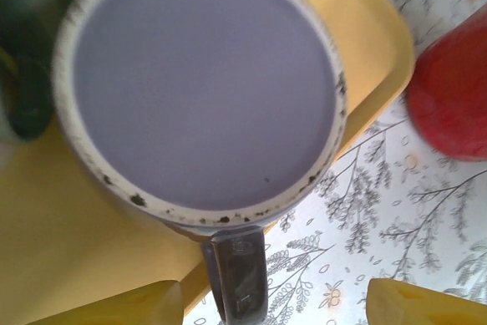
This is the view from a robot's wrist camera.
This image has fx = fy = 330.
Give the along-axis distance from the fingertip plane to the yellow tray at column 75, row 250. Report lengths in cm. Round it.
approx. 5 centimeters
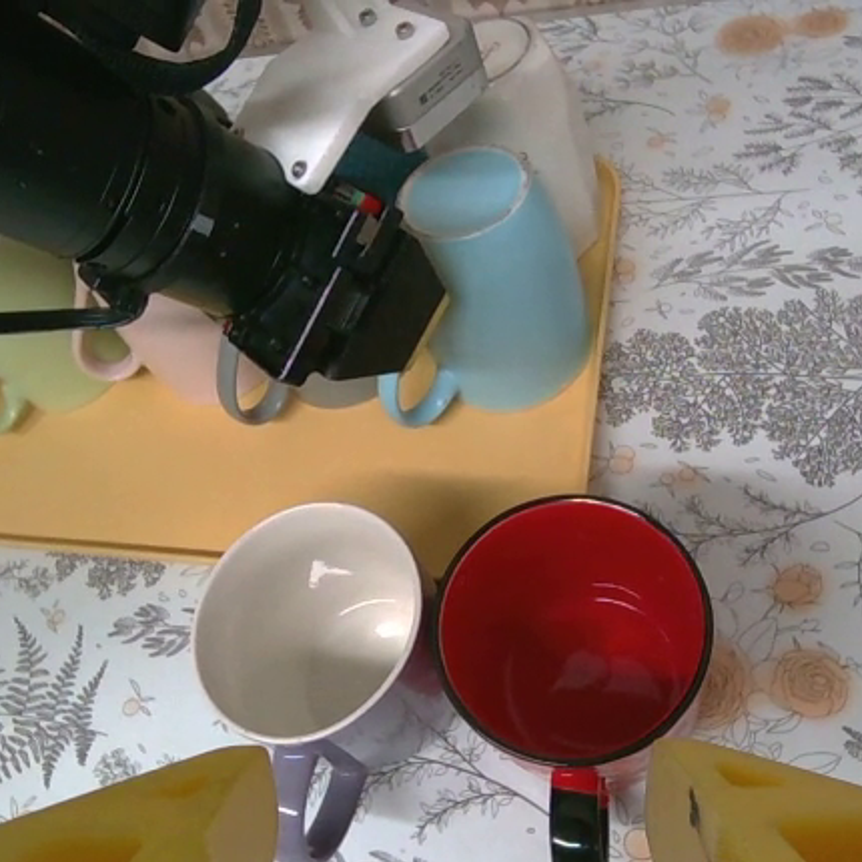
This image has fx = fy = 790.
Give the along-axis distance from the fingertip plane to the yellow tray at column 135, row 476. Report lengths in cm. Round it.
approx. 33 centimeters
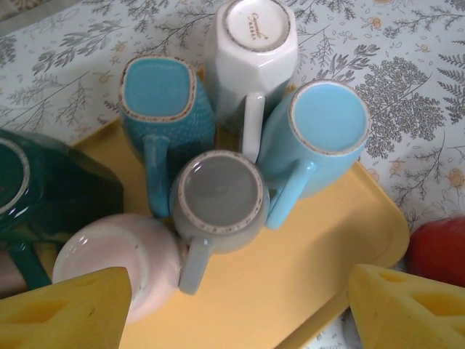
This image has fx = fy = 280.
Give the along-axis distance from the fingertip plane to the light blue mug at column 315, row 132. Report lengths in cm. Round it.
approx. 11 centimeters
